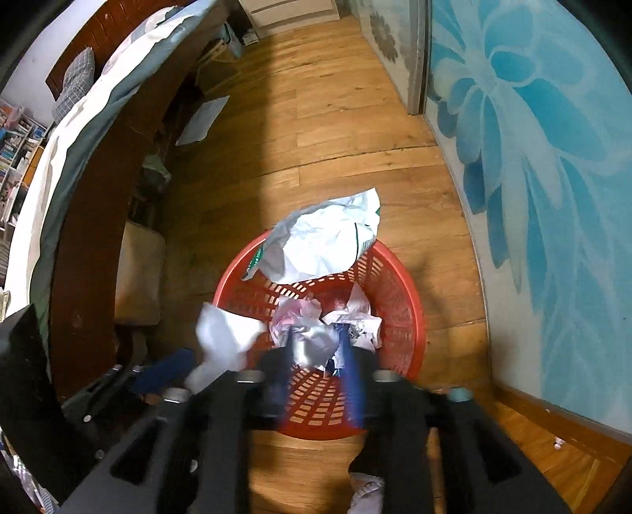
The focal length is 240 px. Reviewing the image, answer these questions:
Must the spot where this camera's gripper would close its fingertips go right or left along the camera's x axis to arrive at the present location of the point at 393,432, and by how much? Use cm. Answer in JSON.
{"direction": "right", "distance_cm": 2.0}

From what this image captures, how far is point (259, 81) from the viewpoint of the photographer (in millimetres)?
754

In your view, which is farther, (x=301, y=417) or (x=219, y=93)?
(x=219, y=93)

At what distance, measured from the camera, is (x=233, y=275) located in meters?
0.309

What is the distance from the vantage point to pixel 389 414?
63 mm

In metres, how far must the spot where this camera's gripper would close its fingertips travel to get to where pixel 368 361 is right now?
0.042

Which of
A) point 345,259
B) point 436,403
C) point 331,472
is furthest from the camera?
point 331,472

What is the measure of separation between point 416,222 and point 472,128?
248mm

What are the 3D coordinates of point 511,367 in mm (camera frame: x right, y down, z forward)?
(354, 173, 307)

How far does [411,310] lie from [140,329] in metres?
0.815

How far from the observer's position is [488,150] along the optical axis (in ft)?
0.979

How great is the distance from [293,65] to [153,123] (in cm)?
68.0

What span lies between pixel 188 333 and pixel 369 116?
804 mm

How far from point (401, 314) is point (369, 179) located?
38.2 cm

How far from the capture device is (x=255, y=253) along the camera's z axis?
1.004 ft

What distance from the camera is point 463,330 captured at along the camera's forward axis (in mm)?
433

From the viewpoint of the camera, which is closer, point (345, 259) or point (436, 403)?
point (436, 403)

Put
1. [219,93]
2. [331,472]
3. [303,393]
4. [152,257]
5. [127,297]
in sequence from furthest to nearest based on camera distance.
[219,93], [152,257], [127,297], [331,472], [303,393]

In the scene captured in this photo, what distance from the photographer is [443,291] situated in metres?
0.461

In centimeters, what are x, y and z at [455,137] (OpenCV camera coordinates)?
(30.6, -29.4, 40.7)

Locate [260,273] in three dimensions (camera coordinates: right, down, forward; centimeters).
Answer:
(-8.1, 0.2, 35.1)

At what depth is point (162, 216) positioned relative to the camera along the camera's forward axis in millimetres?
712

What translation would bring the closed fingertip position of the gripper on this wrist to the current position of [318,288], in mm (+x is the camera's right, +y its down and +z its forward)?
(5, -5, 348)

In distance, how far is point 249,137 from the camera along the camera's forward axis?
677 millimetres

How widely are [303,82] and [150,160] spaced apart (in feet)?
2.046

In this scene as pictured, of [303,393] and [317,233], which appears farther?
[303,393]

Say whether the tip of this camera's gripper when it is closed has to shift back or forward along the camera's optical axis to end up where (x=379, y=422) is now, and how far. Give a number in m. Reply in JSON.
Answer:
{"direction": "back", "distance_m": 0.066}
